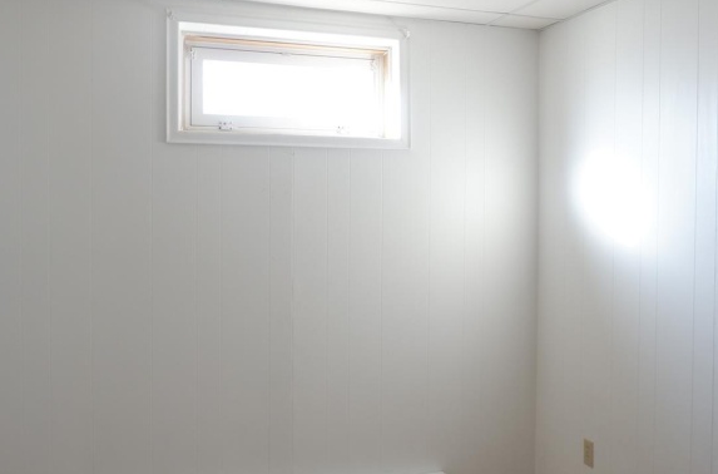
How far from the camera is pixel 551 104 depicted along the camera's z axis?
3404 millimetres

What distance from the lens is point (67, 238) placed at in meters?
2.98

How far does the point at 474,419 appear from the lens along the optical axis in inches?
137

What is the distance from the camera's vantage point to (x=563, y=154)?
10.9 ft

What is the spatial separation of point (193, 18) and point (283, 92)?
18.4 inches

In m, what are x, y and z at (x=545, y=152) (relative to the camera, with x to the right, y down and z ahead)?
(0.85, -0.38, 3.46)

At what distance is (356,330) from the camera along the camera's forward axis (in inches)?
130

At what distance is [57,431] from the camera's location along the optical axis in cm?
299

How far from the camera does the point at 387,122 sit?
3406 millimetres

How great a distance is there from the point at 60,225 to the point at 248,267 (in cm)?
71

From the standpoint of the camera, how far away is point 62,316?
2979 millimetres

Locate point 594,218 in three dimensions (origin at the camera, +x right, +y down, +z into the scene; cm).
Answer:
(96, -7, 311)

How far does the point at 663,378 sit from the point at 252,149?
1.79 metres

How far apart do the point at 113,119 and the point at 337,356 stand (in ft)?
4.25

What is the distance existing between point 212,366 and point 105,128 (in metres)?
1.01

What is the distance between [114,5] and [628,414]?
2492mm

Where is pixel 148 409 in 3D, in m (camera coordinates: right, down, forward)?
(-0.81, 0.67, 3.08)

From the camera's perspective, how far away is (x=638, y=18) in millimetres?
2814
